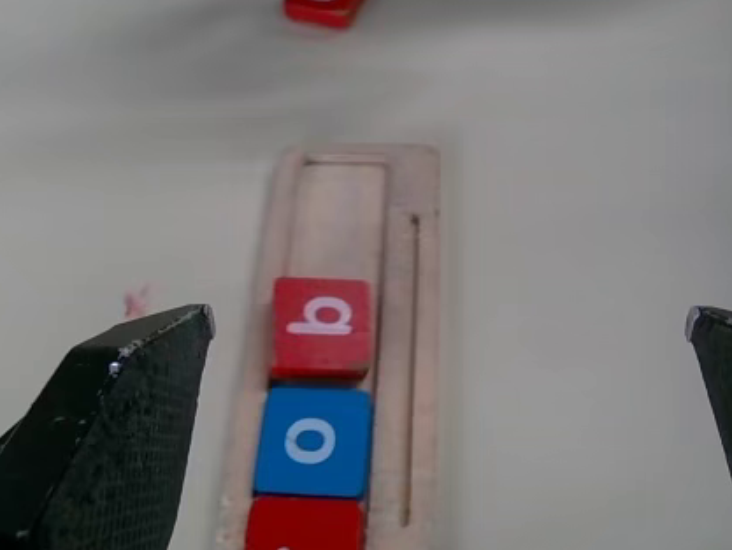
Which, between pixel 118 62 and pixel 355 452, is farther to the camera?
pixel 118 62

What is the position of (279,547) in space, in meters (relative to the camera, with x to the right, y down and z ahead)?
(-0.022, 0.070, 0.178)

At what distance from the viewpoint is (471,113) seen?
26.3 centimetres

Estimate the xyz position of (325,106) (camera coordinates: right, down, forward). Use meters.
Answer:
(-0.015, -0.065, 0.268)

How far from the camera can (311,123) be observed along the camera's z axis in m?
0.264

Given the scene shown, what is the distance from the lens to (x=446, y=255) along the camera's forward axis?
0.759ft

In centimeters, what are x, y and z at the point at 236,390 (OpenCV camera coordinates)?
(-3.9, 3.5, 20.9)

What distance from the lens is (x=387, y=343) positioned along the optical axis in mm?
212

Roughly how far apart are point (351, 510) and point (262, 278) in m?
0.081

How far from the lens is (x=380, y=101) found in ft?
0.881

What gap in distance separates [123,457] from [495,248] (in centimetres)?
17.6

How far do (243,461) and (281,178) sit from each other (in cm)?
10.1

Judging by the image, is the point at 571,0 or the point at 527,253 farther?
the point at 571,0

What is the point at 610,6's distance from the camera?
294 millimetres

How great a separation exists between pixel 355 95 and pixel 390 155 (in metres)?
0.035

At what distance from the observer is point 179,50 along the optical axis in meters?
0.287

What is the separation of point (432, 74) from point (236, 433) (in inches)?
6.25

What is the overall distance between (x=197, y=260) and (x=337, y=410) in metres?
0.074

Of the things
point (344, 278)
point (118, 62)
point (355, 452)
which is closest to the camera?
point (355, 452)

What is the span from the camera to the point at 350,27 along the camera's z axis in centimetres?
29.1

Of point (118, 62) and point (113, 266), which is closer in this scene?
point (113, 266)

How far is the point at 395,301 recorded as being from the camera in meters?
0.220

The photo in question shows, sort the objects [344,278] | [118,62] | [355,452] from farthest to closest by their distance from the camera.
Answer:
[118,62] → [344,278] → [355,452]
